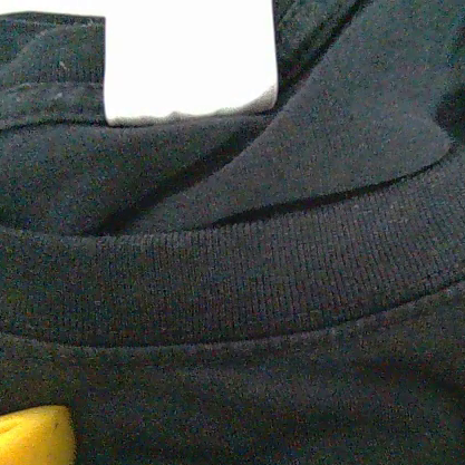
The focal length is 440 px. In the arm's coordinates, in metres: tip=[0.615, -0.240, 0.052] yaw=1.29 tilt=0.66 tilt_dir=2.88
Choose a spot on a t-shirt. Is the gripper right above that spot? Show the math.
T-shirt: at (281, 309)
Where the gripper would land: (279, 428)
Offset right in the image ≈ 0.001 m
Offset up in the image ≈ 0.026 m
Image right, in the arm's axes = (cos(yaw), sin(yaw)) = (cos(1.29), sin(1.29)) = (0.277, 0.961)
Image up, in the arm's axes = (-sin(yaw), cos(yaw)) = (-0.961, 0.277)
Move = offset right × image right + offset up × image up = 0.001 × (0.277, 0.961) + 0.026 × (-0.961, 0.277) = (-0.025, 0.008) m
New position = tip + move = (0.615, -0.240) + (-0.025, 0.008) = (0.590, -0.232) m
Distance to move = √((-0.025)² + 0.008²) = 0.026 m
Lined up (within 0.02 m)? 0.026 ≥ 0.02, so no
